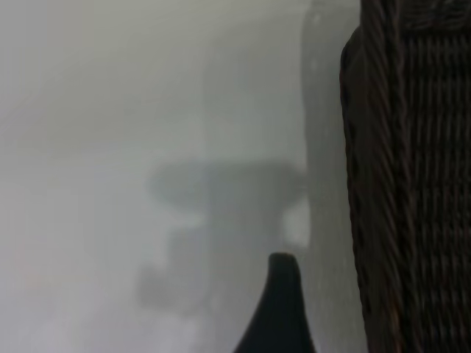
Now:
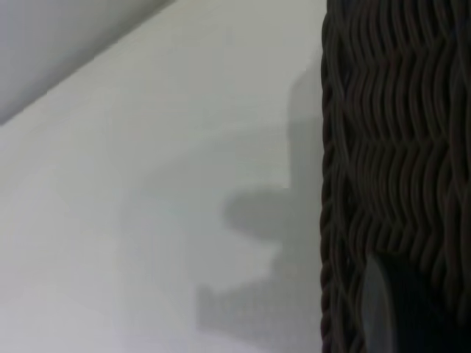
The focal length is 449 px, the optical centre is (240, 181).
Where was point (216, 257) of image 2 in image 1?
[167, 123]
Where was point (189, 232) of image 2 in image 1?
[145, 94]
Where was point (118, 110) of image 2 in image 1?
out of view
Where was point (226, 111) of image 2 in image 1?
out of view
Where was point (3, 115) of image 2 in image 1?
out of view
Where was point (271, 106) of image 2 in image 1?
out of view
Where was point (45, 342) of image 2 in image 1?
out of view
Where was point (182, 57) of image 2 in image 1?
out of view
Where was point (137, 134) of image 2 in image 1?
out of view
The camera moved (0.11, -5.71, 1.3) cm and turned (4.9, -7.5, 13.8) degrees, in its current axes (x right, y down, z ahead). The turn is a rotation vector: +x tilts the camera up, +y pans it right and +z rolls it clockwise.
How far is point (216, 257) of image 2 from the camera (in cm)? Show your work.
Match in image 1: (167, 123)
Lens distortion: small
Without the rotation = (167, 123) rotated by (-4.9, 7.5, -13.8) degrees = (219, 174)
Parallax in y = 174 - 257 = -83 px
Pixels from centre = 174 - 181 = -7 px
Depth = (focal length · move down - pixels from centre · move ahead) / parallax = (449 · (-5.71) - (-7) · 1.3) / (-83) = (-2563.79 - (-9.1)) / (-83) = -2554.69 / (-83) = 30.8 cm
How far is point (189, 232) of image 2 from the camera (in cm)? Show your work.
Match in image 1: (145, 94)
Lens distortion: small
Without the rotation = (145, 94) rotated by (-4.9, 7.5, -13.8) degrees = (192, 152)
Parallax in y = 152 - 232 = -80 px
Pixels from centre = 152 - 181 = -29 px
Depth = (focal length · move down - pixels from centre · move ahead) / parallax = (449 · (-5.71) - (-29) · 1.3) / (-80) = (-2563.79 - (-37.7)) / (-80) = -2526.09 / (-80) = 31.6 cm
